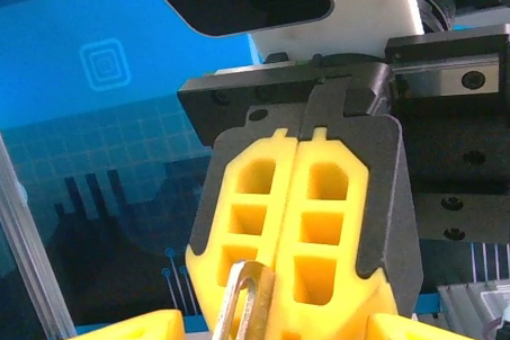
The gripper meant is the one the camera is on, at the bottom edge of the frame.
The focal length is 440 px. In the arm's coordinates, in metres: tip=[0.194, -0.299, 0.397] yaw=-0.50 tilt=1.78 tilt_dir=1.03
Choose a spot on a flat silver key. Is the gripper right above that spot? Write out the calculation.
Flat silver key: pixel (251, 301)
Going straight down, the gripper lands at: (272, 337)
Gap right in the image ≈ -0.003 m
Gap up in the image ≈ -0.001 m
Image right, in the arm's axes = (cos(yaw), sin(yaw)) = (cos(-0.50), sin(-0.50)) = (0.878, -0.479)
Image up, in the arm's axes = (-sin(yaw), cos(yaw)) = (0.479, 0.878)
Move = gap right × image right + gap up × image up = -0.003 × (0.878, -0.479) + (-0.001) × (0.479, 0.878) = (-0.003, 0.001) m
Goal = tip + move = (0.194, -0.299) + (-0.003, 0.001) = (0.191, -0.298) m
Length of the move = √((-0.003)² + 0.001²) = 0.003 m
Lined up (within 0.02 m)? 0.003 < 0.02, so yes
